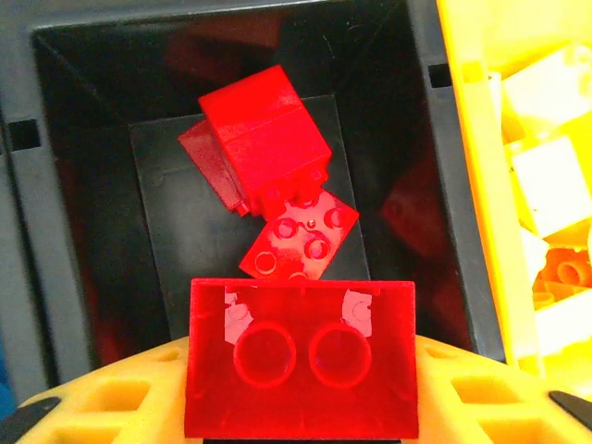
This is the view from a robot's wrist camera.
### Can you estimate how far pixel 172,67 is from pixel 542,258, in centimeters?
around 17.0 cm

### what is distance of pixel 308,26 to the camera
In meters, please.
around 0.113 m

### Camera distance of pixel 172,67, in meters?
around 0.123 m

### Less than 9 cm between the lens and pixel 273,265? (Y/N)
N

